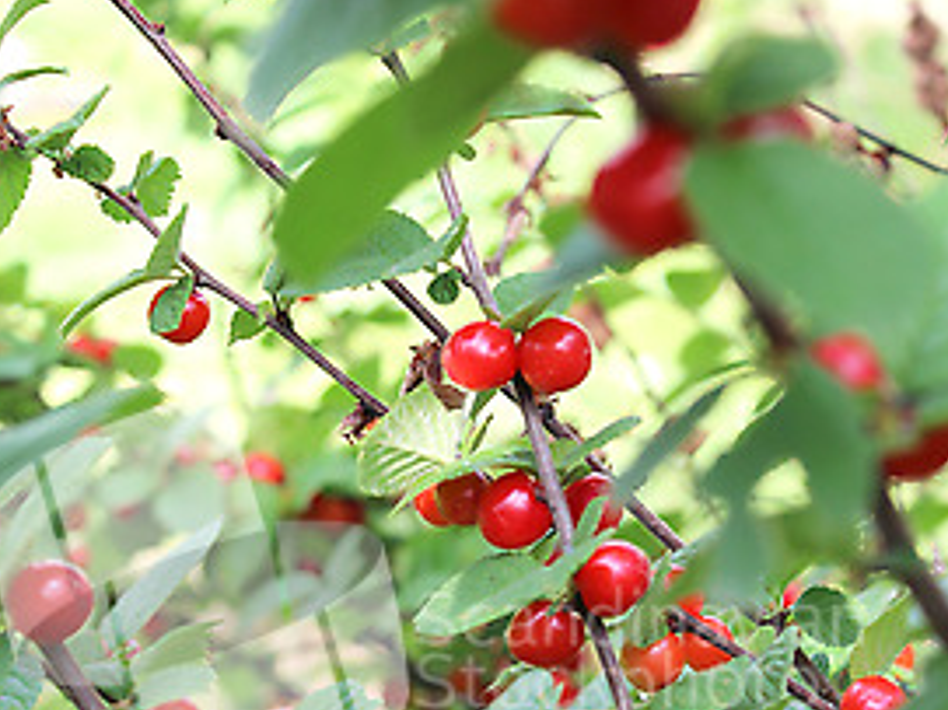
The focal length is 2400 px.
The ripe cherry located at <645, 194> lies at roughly 244 millimetres from the camera.
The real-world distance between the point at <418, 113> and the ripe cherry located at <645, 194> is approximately 24 millimetres.
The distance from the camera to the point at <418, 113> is 243 millimetres.
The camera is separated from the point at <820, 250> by 236 millimetres.
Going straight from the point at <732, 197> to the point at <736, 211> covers 2 millimetres.
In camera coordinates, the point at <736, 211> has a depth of 237 millimetres.
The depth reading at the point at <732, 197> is 238 millimetres.
